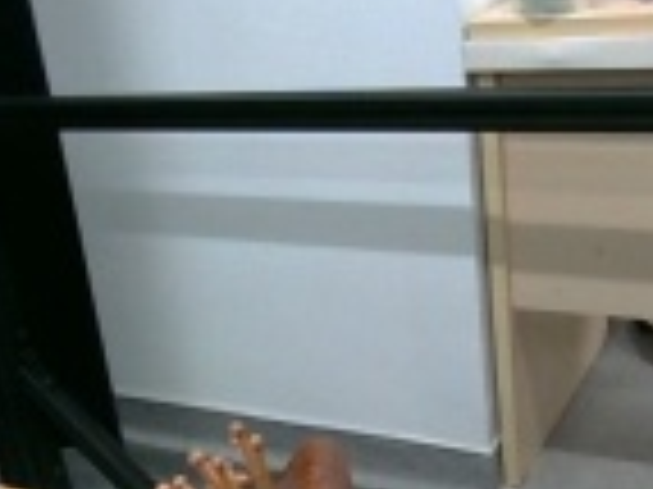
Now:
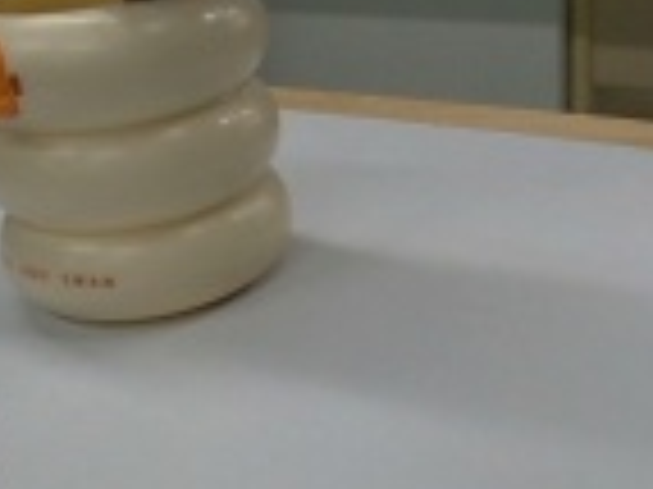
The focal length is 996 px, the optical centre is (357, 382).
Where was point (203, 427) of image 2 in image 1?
out of view
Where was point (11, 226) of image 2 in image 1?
out of view
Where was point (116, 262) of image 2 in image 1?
out of view
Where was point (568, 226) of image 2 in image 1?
out of view
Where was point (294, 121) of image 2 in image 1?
out of view
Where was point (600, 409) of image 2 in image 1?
out of view
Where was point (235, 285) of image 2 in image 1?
out of view
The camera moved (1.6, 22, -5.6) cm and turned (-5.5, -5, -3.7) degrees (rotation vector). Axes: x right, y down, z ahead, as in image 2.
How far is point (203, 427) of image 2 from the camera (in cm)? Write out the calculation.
In image 1: out of view, so can't triangulate
Depth by eye ~ 27.4 cm
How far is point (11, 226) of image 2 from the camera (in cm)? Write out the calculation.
In image 1: out of view, so can't triangulate
Depth by eye ~ 32.6 cm
